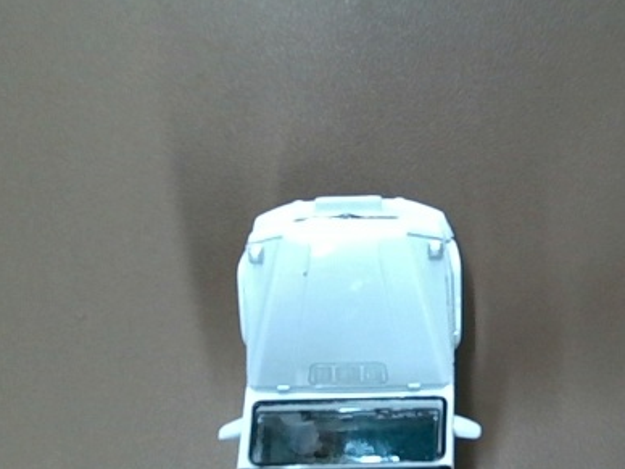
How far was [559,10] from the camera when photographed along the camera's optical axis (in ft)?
0.51

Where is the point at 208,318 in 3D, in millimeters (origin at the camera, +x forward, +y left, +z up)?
(178, 28, -24)

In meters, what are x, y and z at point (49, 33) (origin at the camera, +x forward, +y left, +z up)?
(0.173, 0.066, 0.051)

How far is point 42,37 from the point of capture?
0.17m

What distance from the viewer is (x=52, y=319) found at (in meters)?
0.18

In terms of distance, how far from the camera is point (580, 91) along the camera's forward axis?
0.16m

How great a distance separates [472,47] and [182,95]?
0.08 meters

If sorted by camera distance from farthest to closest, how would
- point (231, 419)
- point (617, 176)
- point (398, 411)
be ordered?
1. point (231, 419)
2. point (617, 176)
3. point (398, 411)

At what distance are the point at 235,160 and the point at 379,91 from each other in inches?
1.66

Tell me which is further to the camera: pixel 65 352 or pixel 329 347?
pixel 65 352

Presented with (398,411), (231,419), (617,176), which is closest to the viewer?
(398,411)

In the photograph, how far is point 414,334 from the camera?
13.7 cm

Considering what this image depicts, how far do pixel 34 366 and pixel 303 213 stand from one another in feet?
0.31

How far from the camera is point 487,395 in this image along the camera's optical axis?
169mm

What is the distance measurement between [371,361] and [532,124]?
0.07 m

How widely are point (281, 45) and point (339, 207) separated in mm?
49

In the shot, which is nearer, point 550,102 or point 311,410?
point 311,410

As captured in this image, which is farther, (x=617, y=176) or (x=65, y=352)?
(x=65, y=352)

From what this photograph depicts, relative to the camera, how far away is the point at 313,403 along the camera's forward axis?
0.436 ft

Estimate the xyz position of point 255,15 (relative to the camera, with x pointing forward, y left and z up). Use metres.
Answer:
(0.168, 0.014, 0.056)

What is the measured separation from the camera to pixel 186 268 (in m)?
0.18

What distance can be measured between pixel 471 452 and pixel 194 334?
3.37 inches

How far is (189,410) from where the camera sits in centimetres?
18.1
